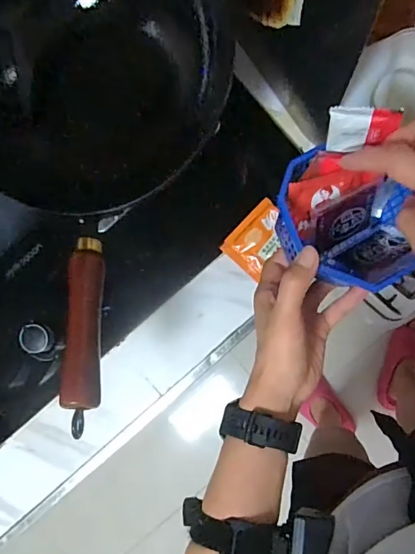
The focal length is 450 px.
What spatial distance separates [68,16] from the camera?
1.807ft

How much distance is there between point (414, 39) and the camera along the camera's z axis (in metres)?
0.517

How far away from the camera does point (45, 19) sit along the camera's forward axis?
54.6 centimetres

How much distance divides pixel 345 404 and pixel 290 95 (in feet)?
3.033

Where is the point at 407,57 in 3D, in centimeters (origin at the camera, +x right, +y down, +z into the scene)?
(22.1, -23.6, 51.6)

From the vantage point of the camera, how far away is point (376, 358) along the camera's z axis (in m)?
1.250

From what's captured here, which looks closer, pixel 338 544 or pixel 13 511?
pixel 338 544

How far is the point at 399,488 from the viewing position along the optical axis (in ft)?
1.217

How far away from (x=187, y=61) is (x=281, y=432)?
18.75 inches

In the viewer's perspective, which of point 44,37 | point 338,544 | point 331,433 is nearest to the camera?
point 338,544

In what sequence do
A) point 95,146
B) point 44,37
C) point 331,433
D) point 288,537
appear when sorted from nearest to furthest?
point 288,537 → point 44,37 → point 95,146 → point 331,433

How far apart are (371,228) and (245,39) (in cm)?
32.4

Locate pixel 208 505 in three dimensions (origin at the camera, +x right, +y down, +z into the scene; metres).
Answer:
(0.001, 0.172, 0.322)

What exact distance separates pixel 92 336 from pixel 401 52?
1.479 ft

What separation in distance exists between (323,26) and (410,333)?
0.927 meters

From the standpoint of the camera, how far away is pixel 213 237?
697 millimetres

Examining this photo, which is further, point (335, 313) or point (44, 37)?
point (44, 37)

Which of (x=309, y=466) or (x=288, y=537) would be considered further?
(x=309, y=466)

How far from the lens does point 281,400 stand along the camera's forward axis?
1.117 feet

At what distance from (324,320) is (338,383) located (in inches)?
37.54

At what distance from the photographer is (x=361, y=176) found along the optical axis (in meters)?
0.363

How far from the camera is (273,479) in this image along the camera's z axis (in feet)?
1.084

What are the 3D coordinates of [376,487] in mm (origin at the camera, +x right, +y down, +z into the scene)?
(158, 198, 393)
